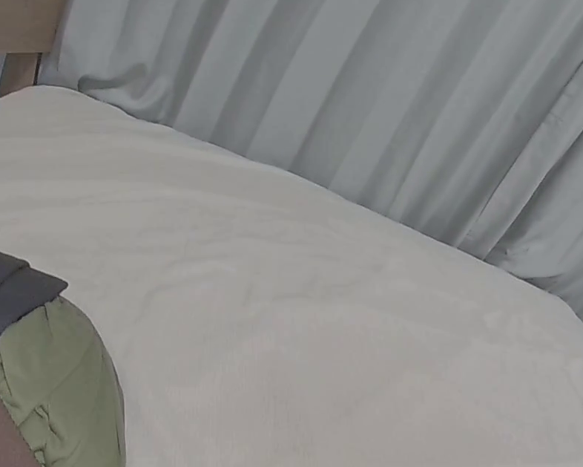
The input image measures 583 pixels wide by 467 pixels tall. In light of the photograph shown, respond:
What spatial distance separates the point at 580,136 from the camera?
1129 millimetres

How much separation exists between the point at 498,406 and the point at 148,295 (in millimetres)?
431

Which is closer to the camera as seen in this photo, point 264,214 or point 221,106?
point 264,214

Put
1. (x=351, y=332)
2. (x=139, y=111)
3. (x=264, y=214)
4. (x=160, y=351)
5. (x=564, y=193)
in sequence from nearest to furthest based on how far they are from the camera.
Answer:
(x=160, y=351) → (x=351, y=332) → (x=264, y=214) → (x=139, y=111) → (x=564, y=193)

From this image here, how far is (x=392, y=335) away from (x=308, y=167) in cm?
78.4

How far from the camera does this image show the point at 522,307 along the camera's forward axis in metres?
0.920

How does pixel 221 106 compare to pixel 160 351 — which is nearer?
pixel 160 351

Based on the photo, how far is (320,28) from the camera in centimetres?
102.8

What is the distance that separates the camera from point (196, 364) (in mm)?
322

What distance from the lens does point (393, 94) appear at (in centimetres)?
110.0

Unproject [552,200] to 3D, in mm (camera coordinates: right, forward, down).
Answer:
(907, 1198, -171)

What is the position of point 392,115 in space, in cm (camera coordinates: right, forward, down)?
(27.6, 112.7, -35.4)

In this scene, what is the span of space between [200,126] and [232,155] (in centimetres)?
15.3

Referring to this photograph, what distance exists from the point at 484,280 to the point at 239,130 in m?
0.813

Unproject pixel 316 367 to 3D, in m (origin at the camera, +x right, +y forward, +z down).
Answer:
(0.021, 0.369, 0.130)

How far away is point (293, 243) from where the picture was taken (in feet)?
2.164

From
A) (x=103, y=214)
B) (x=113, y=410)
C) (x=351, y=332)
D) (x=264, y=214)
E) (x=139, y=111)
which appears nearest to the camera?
(x=113, y=410)

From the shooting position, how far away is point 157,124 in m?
1.112

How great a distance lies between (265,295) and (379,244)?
0.468 metres

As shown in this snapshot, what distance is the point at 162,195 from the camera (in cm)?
62.9

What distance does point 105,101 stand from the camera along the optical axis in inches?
41.33

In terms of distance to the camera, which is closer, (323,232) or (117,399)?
(117,399)

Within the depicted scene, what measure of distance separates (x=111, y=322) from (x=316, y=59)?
3.065ft
